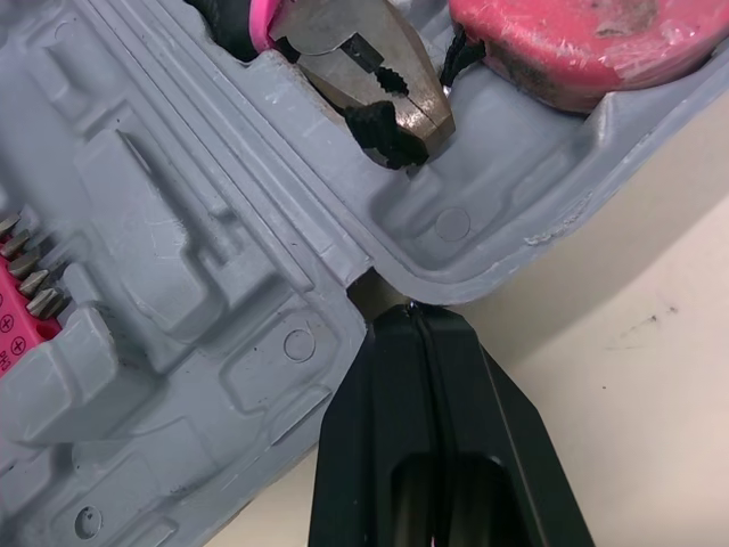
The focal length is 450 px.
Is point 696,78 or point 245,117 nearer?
point 696,78

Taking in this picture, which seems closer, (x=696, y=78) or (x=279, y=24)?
(x=696, y=78)

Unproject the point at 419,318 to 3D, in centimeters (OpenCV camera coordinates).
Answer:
(1.1, 0.9, 8.7)

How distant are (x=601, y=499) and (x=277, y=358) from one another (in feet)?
0.25

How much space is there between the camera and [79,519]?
0.11 metres

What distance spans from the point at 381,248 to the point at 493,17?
0.188ft

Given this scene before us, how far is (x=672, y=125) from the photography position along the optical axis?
0.269 ft

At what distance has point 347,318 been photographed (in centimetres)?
9.2

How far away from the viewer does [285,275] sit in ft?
0.33

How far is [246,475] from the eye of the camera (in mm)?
89

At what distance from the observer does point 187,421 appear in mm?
110

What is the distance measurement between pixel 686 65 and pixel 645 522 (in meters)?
0.09

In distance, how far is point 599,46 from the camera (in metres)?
0.09

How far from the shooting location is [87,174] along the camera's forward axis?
0.12m

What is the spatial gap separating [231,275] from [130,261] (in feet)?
0.09

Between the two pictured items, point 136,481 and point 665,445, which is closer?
point 665,445

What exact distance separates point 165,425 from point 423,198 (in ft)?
0.28

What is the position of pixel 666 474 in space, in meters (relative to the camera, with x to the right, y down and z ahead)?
(0.061, 0.040, 0.088)

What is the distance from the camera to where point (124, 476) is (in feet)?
0.36

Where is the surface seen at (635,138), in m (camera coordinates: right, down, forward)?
(0.054, -0.027, 0.088)

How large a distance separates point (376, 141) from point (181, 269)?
0.06 metres
